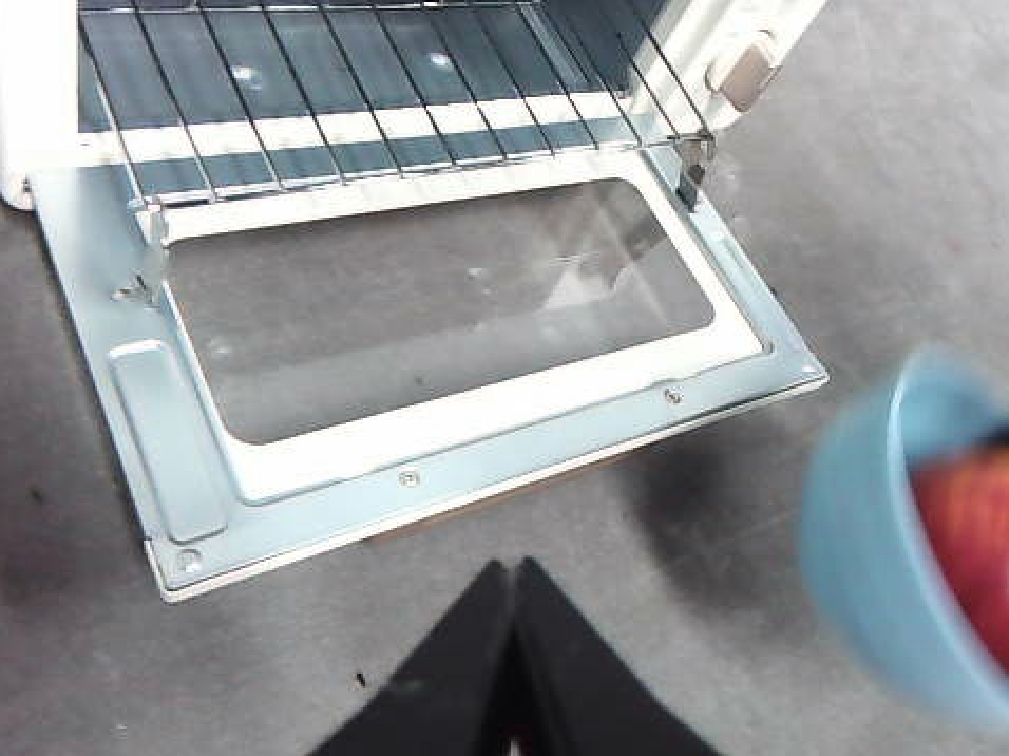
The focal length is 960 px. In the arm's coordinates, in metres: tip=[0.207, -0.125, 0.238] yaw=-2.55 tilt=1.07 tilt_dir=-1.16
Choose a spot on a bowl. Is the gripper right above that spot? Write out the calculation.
Bowl: pixel (881, 562)
Spot straight below the gripper: below the picture
Error right in the picture ≈ 0.159 m
Error up in the picture ≈ 0.085 m
Picture right, in the arm's axes = (cos(yaw), sin(yaw)) = (cos(-2.55), sin(-2.55)) = (-0.830, -0.558)
Picture up, in the arm's axes = (-sin(yaw), cos(yaw)) = (0.558, -0.830)
Move = error right · picture right + error up · picture up = 0.159 · (-0.830, -0.558) + 0.085 · (0.558, -0.830) = (-0.085, -0.159) m
Target = tip + move = (0.207, -0.125) + (-0.085, -0.159) = (0.122, -0.284) m
Length of the move = √((-0.085)² + (-0.159)²) = 0.180 m
Lined up (within 0.02 m)? 0.180 ≥ 0.02, so no
